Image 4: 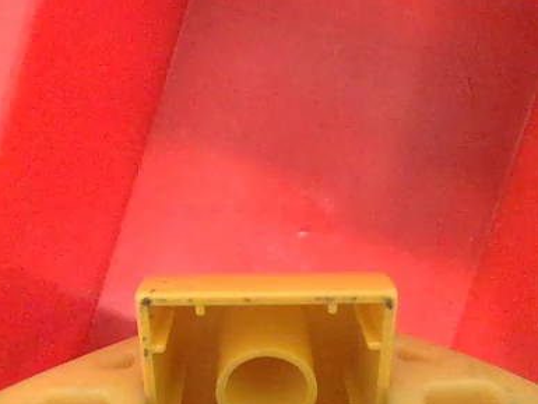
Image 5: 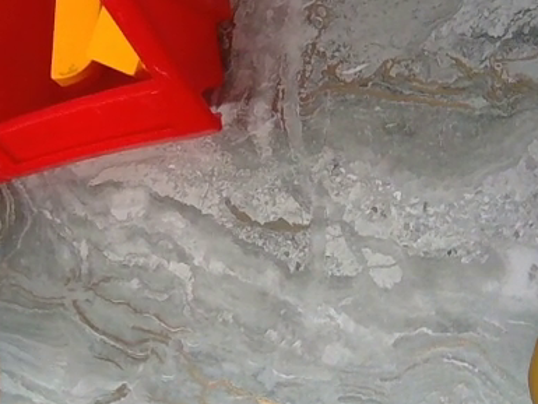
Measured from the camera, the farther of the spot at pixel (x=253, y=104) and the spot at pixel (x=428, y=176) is the spot at pixel (x=253, y=104).
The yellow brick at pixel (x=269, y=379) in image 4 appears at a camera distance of 7.6 cm.
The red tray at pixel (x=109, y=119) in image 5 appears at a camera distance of 21.3 cm.
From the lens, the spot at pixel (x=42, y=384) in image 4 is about 7.5 cm away.
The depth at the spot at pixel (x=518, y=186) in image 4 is 14.3 cm.
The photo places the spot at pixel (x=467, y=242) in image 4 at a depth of 15.0 cm.
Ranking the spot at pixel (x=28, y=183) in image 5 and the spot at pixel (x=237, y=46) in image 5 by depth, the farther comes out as the spot at pixel (x=28, y=183) in image 5.
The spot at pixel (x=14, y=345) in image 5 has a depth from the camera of 30.0 cm.
